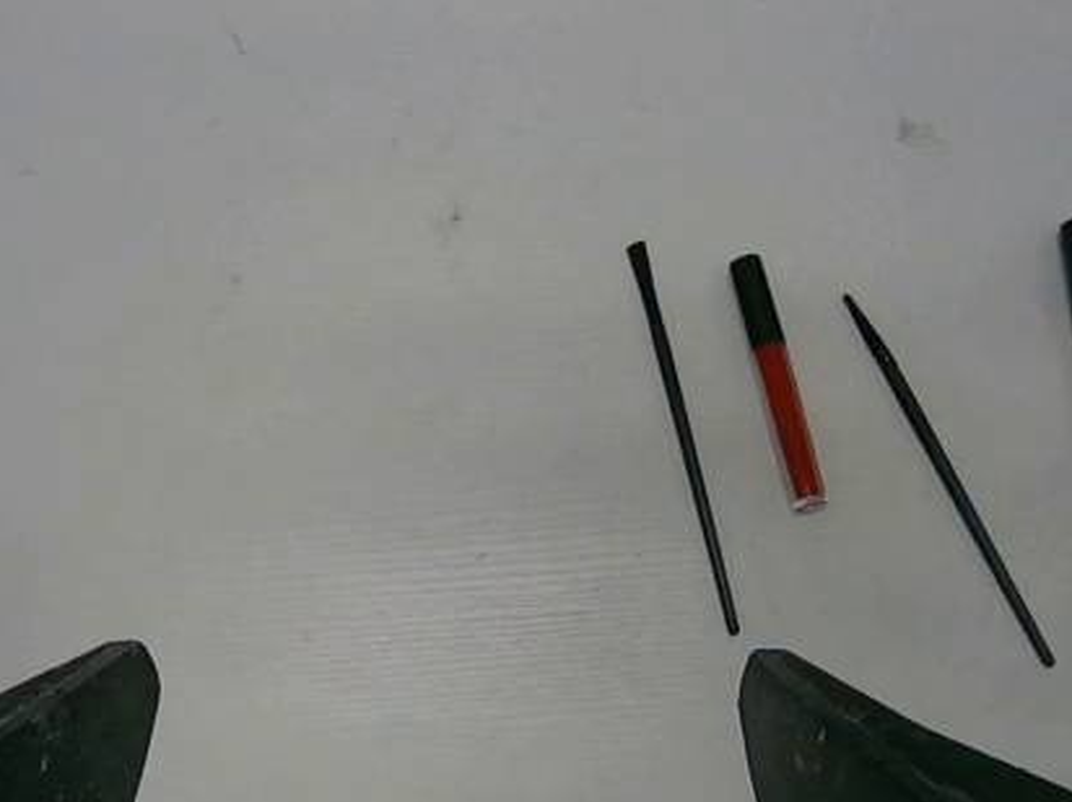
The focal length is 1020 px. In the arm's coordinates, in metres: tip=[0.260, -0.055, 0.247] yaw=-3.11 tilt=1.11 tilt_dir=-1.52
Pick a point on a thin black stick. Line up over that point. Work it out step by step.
Thin black stick: pixel (873, 338)
Spot straight below the gripper: (505, 735)
Gap right in the image ≈ 0.145 m
Gap up in the image ≈ 0.151 m
Image right, in the arm's axes = (cos(yaw), sin(yaw)) = (cos(-3.11), sin(-3.11)) = (-1.000, -0.032)
Image up, in the arm's axes = (-sin(yaw), cos(yaw)) = (0.032, -1.000)
Move = gap right · image right + gap up · image up = 0.145 · (-1.000, -0.032) + 0.151 · (0.032, -1.000) = (-0.140, -0.156) m
Goal = tip + move = (0.260, -0.055) + (-0.140, -0.156) = (0.120, -0.211) m
Length of the move = √((-0.140)² + (-0.156)²) = 0.210 m
Lined up before the move (within 0.02 m)? 0.210 ≥ 0.02, so no
